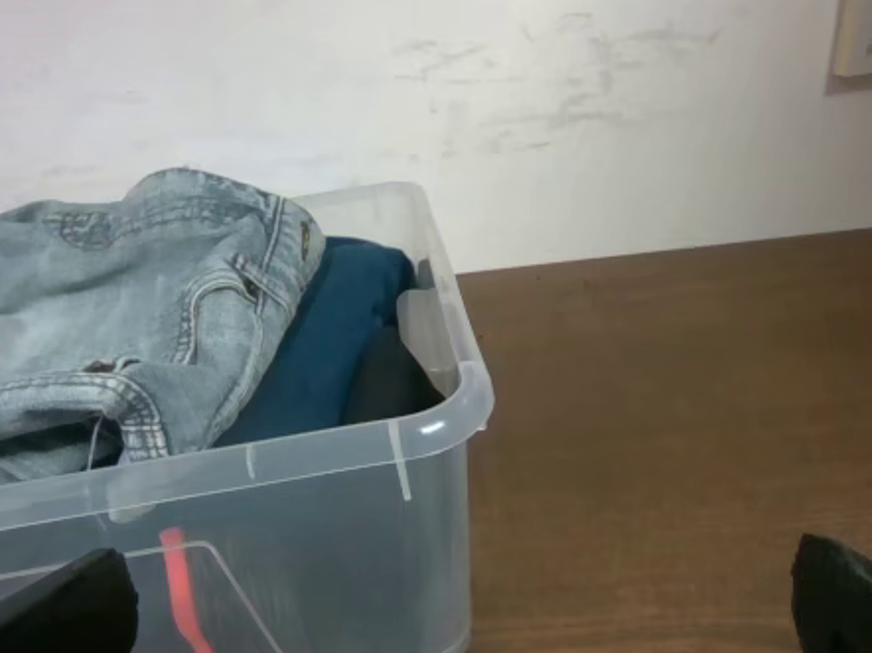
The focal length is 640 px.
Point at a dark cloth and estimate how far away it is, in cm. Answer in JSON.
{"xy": [391, 389], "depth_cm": 27.3}
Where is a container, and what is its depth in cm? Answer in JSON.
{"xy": [312, 521], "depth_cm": 20.6}
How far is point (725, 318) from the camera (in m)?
0.491
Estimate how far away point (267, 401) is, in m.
0.270
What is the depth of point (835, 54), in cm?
52.9
